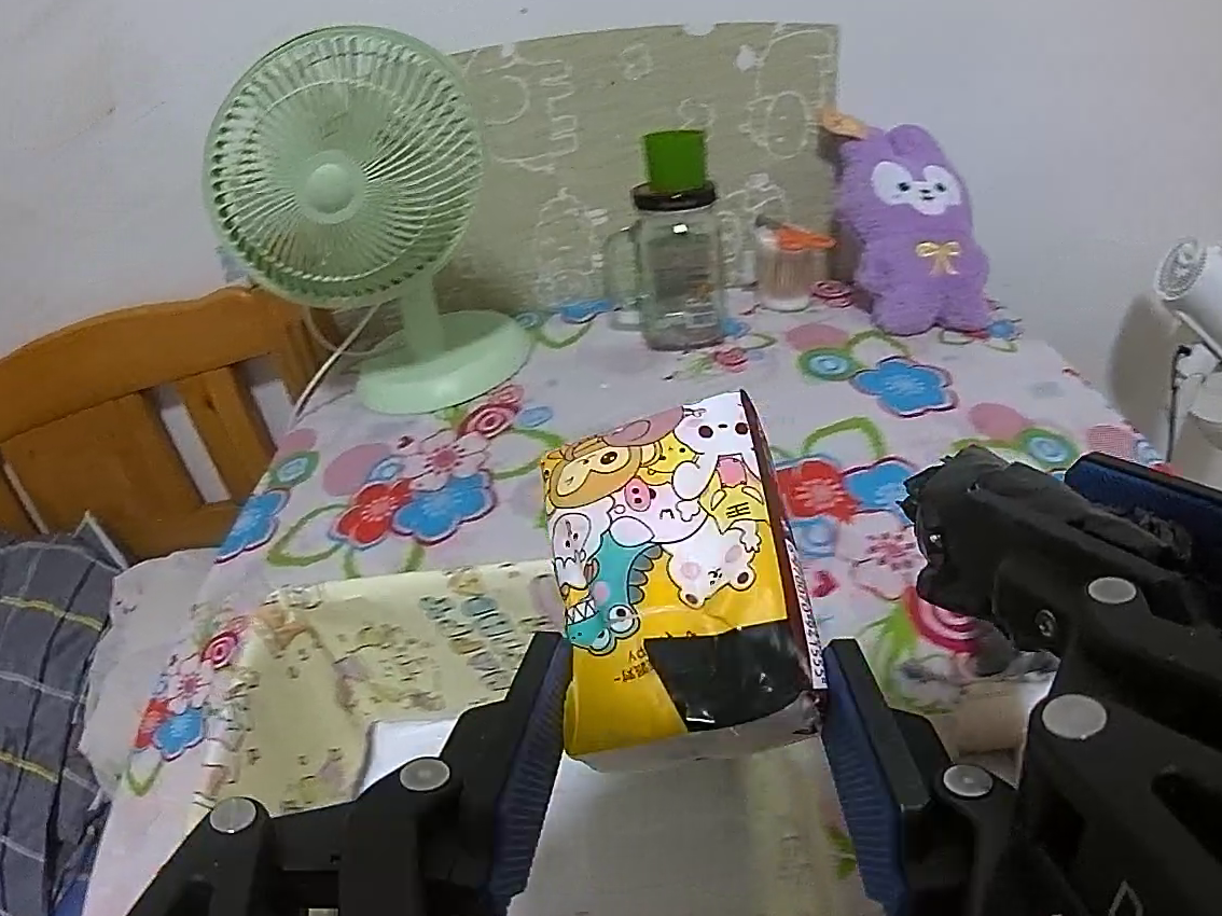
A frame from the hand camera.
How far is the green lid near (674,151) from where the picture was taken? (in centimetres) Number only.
48.6
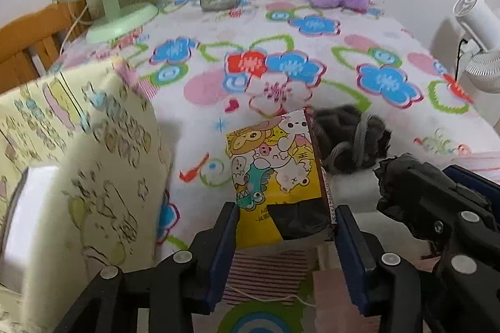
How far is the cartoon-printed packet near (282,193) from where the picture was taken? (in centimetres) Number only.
11.8
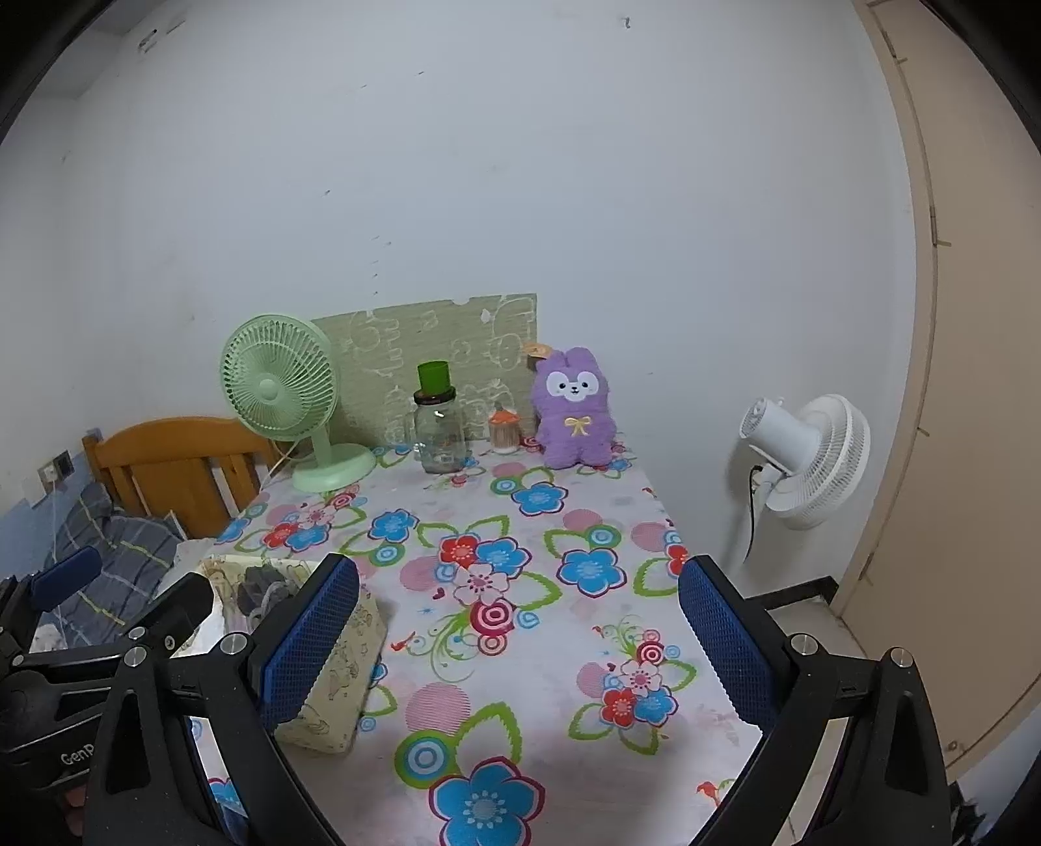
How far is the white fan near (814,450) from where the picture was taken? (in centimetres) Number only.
61.6
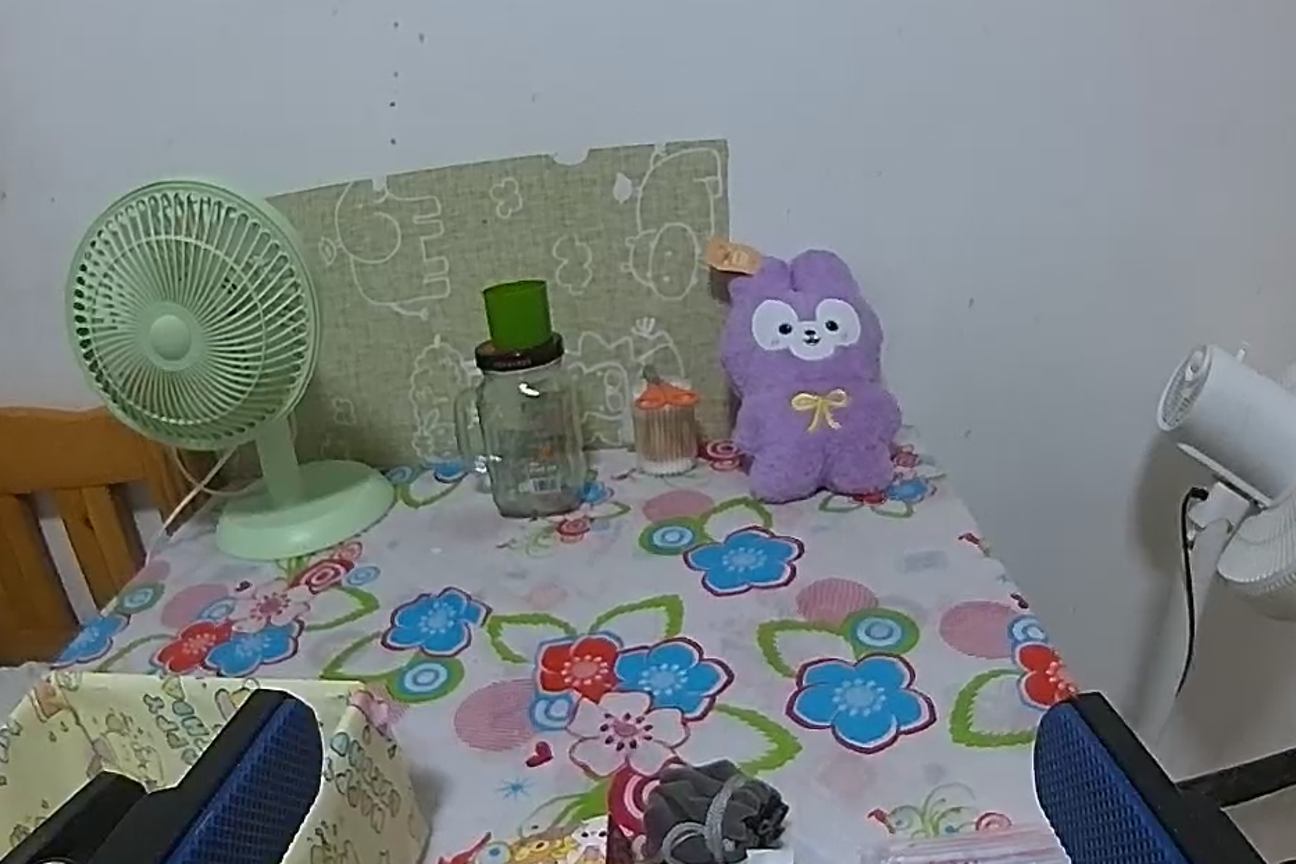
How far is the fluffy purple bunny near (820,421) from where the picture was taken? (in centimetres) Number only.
67.4
